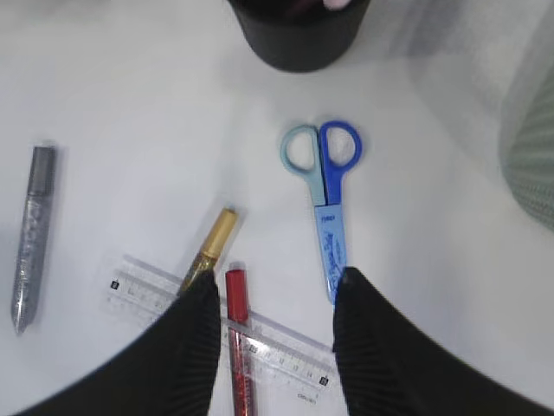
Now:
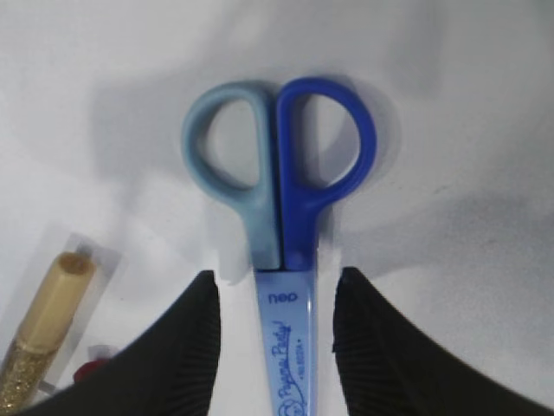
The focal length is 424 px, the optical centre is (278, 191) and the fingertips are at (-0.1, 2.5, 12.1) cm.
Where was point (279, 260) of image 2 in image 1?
[325, 200]
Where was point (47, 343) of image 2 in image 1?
[216, 253]
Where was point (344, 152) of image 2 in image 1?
[350, 147]
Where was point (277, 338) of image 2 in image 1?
[326, 240]
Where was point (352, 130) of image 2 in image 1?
[351, 141]
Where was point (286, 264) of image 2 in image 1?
[328, 202]
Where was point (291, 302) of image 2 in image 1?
[332, 220]
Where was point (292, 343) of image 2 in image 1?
[333, 242]
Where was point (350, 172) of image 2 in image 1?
[352, 158]
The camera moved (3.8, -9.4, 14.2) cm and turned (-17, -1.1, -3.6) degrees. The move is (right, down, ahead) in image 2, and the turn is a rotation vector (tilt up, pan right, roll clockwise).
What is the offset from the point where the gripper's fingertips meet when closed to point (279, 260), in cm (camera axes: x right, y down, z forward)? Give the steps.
Same point in image 1: (325, 200)
Lens distortion: small
With the camera's turn undone = (325, 200) rotated by (17, 1.1, 3.6) degrees = (339, 74)
Parallax in y = 74 - 260 = -186 px
Pixels from centre = 74 - 191 = -117 px
Depth = (focal length * move down - pixels from centre * move ahead) / parallax = (424 * (-9.4) - (-117) * 14.2) / (-186) = (-3985.6 - (-1661.4)) / (-186) = -2324.2 / (-186) = 12.5 cm
Right of the camera = (x - centre x) * depth / focal length = (279 - 278) * 12.5 / 424 = 0.0 cm
Down from the camera = (y - centre y) * depth / focal length = (260 - 191) * 12.5 / 424 = 2.0 cm
From the fingertips = (right, down, depth) - fingertips = (0.0, 2.0, 12.5) - (-0.1, 2.5, 12.1) = (0.1, -0.5, 0.4) cm
Is that point where the fingertips would close? maybe
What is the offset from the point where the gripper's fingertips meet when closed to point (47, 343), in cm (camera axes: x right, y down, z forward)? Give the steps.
Same point in image 1: (216, 253)
Lens distortion: small
With the camera's turn undone = (216, 253) rotated by (17, 1.1, 3.6) degrees = (224, 123)
Parallax in y = 123 - 343 = -220 px
Pixels from centre = 123 - 191 = -68 px
Depth = (focal length * move down - pixels from centre * move ahead) / parallax = (424 * (-9.4) - (-68) * 14.2) / (-220) = (-3985.6 - (-965.6)) / (-220) = -3020 / (-220) = 13.7 cm
Right of the camera = (x - centre x) * depth / focal length = (47 - 278) * 13.7 / 424 = -7.5 cm
Down from the camera = (y - centre y) * depth / focal length = (343 - 191) * 13.7 / 424 = 4.9 cm
From the fingertips = (right, down, depth) - fingertips = (-7.5, 4.9, 13.7) - (-0.1, 2.5, 12.1) = (-7.4, 2.4, 1.6) cm
Is that point where the fingertips would close? no
